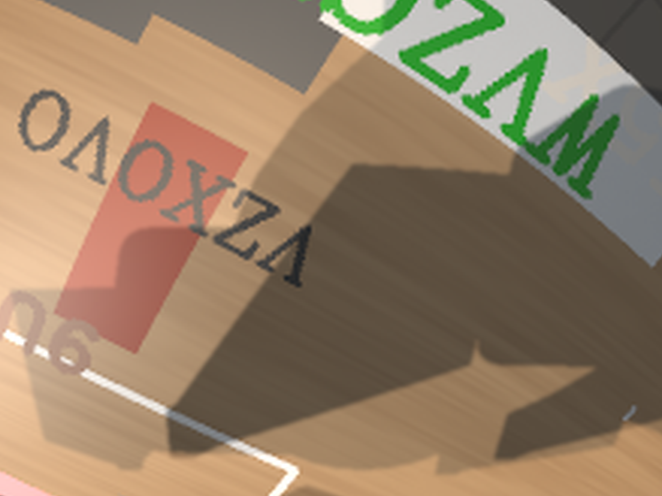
Q: Which is the far one, the surface at (204, 62) or the surface at (1, 376)?
A) the surface at (204, 62) B) the surface at (1, 376)
A: B
Q: Which is the far one, the surface at (482, 92) or the surface at (542, 388)?
A) the surface at (542, 388) B) the surface at (482, 92)
A: A
Q: Need depth of the surface at (176, 152) from the camera.
A) 80 mm B) 125 mm
A: B
Q: What is the distance between the camera and the surface at (352, 98)?
A) 42 mm B) 124 mm C) 72 mm
A: B
Q: If you measured straight from the surface at (1, 376) to the surface at (352, 98) with a ruler, what would you get?
A) 74 mm B) 168 mm C) 111 mm
A: C
